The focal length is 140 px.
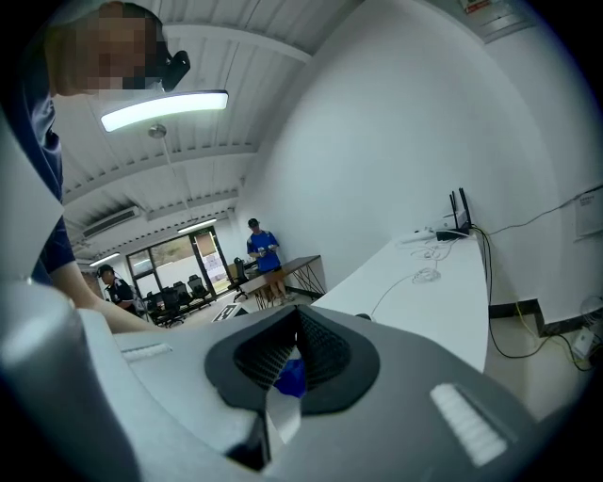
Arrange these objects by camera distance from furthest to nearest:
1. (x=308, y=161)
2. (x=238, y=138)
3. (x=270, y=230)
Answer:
(x=270, y=230) > (x=238, y=138) > (x=308, y=161)

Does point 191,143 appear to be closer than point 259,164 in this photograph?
Yes

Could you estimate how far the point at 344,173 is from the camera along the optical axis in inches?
44.77

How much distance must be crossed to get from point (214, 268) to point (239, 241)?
1.157m

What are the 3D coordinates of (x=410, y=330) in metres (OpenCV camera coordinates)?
(0.260, 0.224, 0.248)

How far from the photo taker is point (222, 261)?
4.021 metres

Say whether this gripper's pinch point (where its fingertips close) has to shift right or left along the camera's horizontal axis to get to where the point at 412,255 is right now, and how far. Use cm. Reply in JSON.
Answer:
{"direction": "right", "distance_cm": 56.6}

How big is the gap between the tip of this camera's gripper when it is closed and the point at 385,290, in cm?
50.4

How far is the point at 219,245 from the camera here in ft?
13.244

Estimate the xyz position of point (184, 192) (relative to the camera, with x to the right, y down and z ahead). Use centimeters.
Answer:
(-245.7, -92.3, 246.9)

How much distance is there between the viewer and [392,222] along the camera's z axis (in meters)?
0.960

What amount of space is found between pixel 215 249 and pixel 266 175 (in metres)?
3.110

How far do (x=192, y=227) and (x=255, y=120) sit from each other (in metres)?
3.181

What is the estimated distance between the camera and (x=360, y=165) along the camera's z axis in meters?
1.003

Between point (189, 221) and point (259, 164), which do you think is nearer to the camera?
point (259, 164)

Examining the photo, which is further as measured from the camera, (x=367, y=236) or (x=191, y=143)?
(x=191, y=143)

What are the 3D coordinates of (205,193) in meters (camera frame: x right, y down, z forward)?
(-2.226, -1.006, 2.945)

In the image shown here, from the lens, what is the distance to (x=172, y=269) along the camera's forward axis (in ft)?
11.142

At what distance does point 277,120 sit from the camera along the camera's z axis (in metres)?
1.502

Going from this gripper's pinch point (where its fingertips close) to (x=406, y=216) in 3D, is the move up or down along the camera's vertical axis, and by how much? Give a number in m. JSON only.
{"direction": "up", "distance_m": 0.187}

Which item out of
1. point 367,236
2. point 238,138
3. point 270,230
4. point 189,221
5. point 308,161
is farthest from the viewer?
point 189,221

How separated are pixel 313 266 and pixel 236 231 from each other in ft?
10.797

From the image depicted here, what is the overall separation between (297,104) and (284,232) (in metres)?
1.712

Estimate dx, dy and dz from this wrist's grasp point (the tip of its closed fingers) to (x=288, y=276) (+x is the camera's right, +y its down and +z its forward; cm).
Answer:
(-20.2, 70.0, 248.0)

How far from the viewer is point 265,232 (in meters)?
2.365

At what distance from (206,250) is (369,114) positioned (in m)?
4.714

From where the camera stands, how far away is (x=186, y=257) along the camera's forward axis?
3656 millimetres
